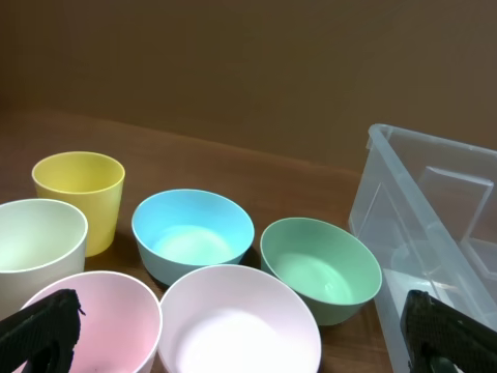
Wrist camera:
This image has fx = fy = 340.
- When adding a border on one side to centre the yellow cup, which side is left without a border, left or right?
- right
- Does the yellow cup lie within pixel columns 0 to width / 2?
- yes
